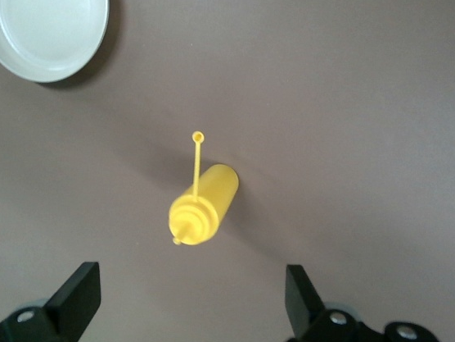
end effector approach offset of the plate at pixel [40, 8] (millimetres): 293
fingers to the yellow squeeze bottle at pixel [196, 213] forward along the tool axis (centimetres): 11.6
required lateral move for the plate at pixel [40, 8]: left
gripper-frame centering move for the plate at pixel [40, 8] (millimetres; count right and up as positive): (-226, 227)
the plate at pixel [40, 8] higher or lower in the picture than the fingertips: higher
